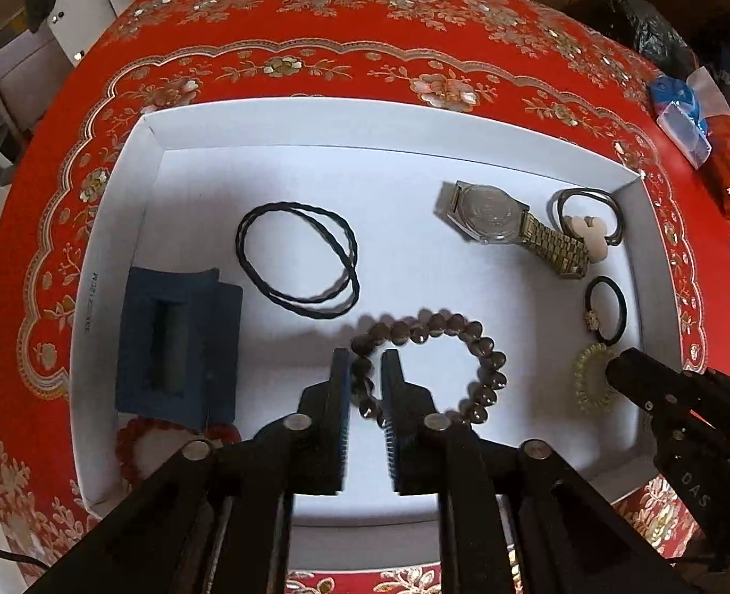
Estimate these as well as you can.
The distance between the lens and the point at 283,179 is 16 cm.
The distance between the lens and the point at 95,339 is 11 cm.
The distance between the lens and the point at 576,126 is 21 cm.
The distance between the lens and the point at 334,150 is 17 cm.
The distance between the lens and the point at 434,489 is 7 cm.
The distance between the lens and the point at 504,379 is 15 cm.
